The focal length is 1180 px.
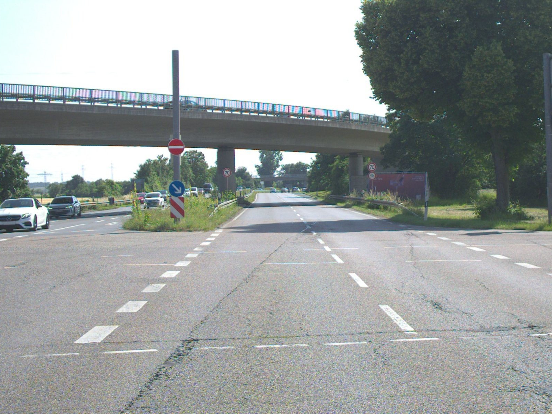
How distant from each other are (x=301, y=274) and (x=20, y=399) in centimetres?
1249

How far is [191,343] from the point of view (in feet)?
38.2

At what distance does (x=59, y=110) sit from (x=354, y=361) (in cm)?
6425

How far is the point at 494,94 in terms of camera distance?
49.6 meters

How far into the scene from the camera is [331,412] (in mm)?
7991

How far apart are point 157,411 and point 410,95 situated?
4509 centimetres

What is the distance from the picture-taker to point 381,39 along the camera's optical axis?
53.5 metres

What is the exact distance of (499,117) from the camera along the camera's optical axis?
4980 centimetres

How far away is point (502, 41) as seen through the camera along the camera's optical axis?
5138 centimetres

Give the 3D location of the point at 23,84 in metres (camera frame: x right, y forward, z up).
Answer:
(-14.60, 68.69, 7.08)

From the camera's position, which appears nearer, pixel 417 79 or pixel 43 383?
pixel 43 383

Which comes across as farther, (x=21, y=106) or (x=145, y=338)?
(x=21, y=106)

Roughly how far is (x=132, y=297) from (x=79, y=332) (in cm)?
424

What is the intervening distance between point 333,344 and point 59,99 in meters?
63.2

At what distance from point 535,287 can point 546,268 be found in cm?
409

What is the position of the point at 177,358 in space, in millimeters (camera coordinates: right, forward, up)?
(-881, 10576, -1343)

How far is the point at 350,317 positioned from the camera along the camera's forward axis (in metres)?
13.8

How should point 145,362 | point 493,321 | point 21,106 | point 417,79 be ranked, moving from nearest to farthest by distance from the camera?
point 145,362
point 493,321
point 417,79
point 21,106

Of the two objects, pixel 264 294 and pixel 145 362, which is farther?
pixel 264 294

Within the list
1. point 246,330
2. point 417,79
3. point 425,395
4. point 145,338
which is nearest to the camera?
point 425,395

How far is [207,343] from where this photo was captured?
38.4ft

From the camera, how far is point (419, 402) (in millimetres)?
8429

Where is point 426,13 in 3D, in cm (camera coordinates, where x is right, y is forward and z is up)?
(660, 5174, 844)
